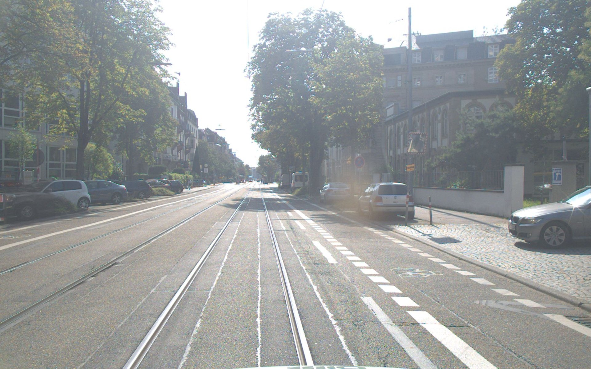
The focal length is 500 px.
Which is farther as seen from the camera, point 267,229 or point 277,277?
point 267,229

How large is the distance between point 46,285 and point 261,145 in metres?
72.0

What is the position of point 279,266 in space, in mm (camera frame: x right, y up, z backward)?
(-368, -1407, -8607)

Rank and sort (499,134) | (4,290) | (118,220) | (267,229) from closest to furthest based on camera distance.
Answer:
(4,290) < (267,229) < (118,220) < (499,134)

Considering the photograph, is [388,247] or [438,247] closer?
[388,247]

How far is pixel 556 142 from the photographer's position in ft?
114

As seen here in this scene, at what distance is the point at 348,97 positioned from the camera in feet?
89.0

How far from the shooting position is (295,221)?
698 inches

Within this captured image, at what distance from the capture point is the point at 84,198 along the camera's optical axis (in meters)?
24.2

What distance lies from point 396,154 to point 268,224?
132ft

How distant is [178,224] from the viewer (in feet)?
54.7

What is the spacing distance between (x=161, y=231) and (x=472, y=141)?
99.0 ft

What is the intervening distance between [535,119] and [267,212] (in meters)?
19.3

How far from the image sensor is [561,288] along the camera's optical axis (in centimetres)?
748

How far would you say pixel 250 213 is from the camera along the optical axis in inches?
844

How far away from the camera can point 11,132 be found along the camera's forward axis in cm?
3835

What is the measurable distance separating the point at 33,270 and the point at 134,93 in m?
30.1

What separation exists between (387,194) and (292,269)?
11.4m

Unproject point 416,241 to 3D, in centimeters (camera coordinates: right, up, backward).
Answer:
(303, -151, -1302)

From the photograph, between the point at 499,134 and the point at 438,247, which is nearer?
the point at 438,247

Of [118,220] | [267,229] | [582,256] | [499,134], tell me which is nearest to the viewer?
[582,256]

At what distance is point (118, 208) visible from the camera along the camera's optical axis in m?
25.4

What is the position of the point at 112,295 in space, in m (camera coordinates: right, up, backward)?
(-2.41, -1.40, -6.38)
